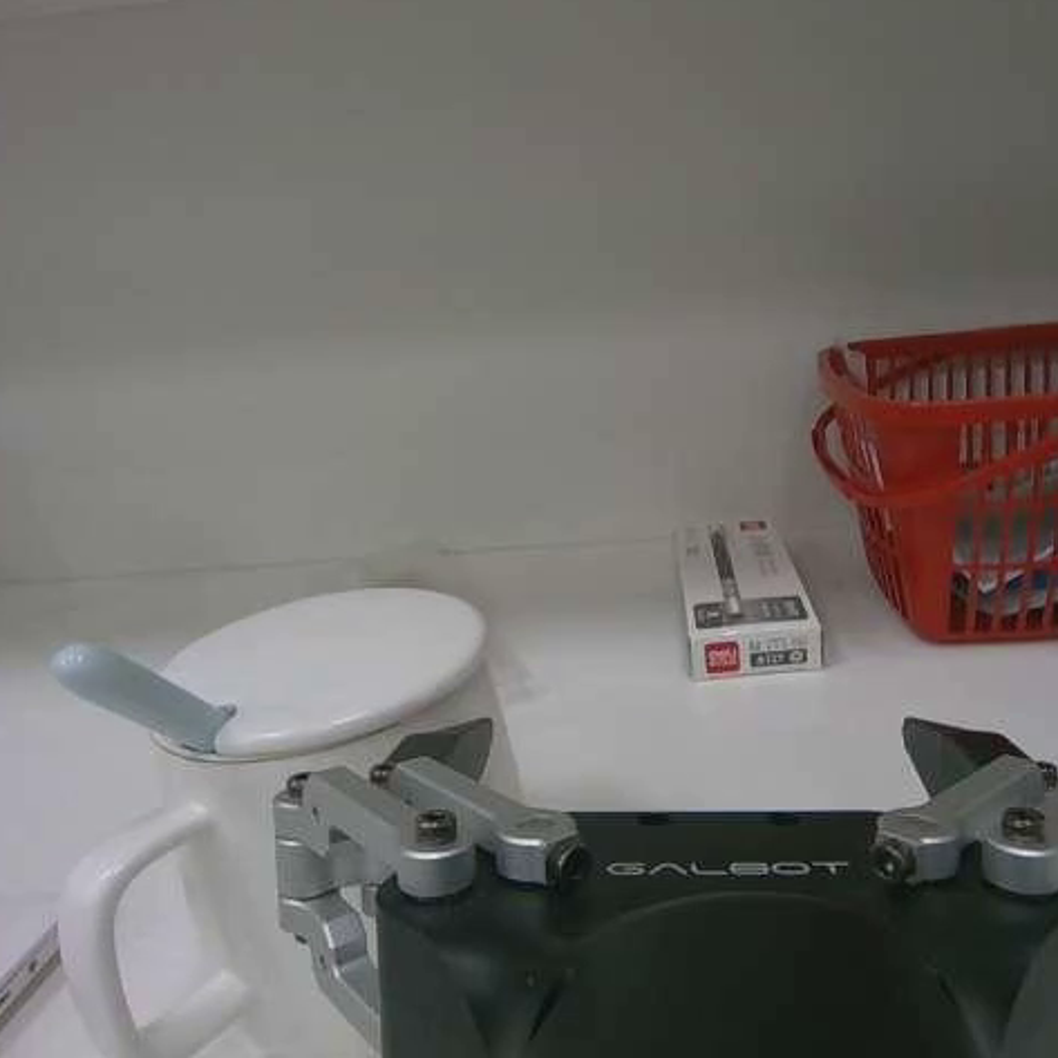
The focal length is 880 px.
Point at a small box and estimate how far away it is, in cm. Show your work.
Position in the image: (752, 622)
Edges: (682, 604), (807, 591)
Size in pixels = √((807 − 682)² + (604 − 591)²) = 126 px
Real size ≈ 5.8 cm
Distance from the camera = focal length × real size / size in pixels = 880 × 5.8 / 126 = 40.5 cm
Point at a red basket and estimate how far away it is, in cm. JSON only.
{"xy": [1000, 466], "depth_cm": 34.3}
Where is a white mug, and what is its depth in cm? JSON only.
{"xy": [419, 667], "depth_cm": 21.5}
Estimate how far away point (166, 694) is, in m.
0.186
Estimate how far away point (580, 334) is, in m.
0.518
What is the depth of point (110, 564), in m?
0.588
